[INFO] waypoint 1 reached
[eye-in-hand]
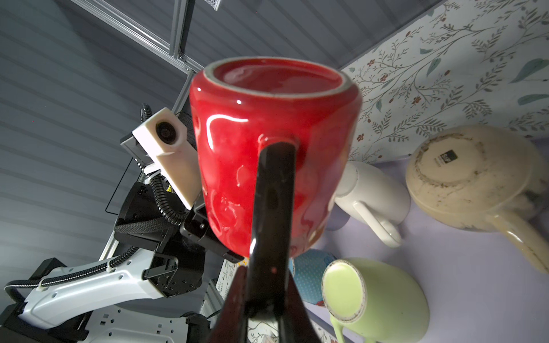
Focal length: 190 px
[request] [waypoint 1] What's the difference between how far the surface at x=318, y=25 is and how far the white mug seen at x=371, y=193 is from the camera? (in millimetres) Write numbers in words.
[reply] Two hundred sixty millimetres.
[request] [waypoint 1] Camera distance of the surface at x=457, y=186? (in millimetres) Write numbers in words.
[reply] One hundred seventy-five millimetres.
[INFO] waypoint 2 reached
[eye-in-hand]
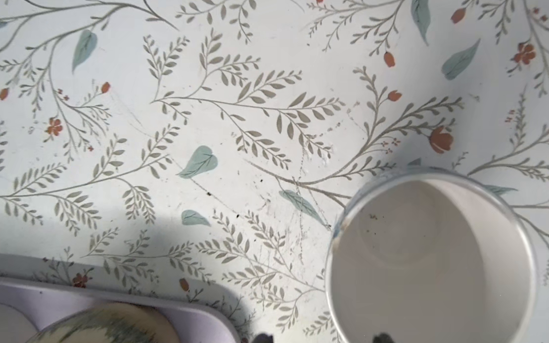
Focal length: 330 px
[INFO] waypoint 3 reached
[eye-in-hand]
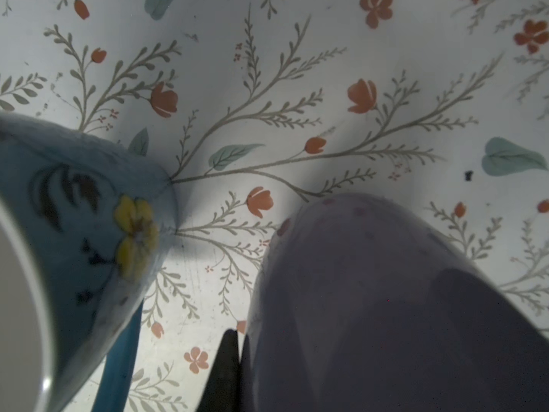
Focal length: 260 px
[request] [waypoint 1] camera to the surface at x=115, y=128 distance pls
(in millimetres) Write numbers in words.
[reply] Six hundred seventy-nine millimetres.
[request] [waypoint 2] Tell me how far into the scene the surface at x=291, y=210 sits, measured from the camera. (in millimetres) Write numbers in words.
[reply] Two hundred forty-two millimetres.
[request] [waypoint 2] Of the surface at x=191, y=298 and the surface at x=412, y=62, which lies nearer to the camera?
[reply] The surface at x=412, y=62.
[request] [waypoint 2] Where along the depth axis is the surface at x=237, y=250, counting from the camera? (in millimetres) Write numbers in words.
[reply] Two hundred fifty-four millimetres.
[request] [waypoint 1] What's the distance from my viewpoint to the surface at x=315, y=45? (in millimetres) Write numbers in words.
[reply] Five hundred sixty-seven millimetres.
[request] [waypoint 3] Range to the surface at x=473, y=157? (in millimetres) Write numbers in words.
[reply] One hundred forty-two millimetres.
